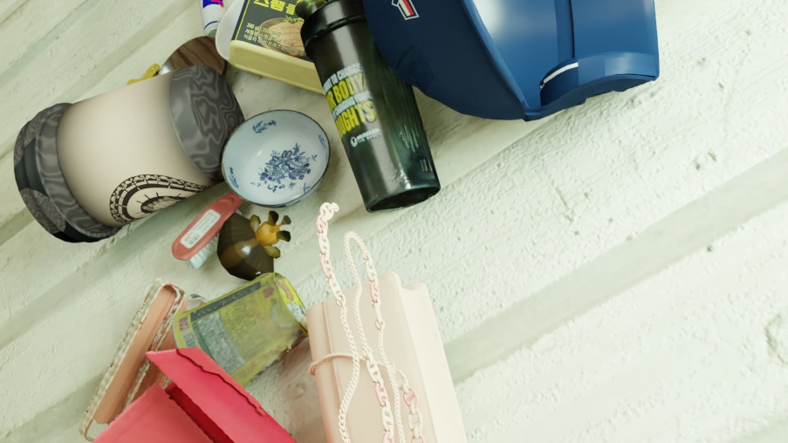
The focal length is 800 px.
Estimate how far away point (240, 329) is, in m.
0.709
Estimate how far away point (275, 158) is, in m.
0.823
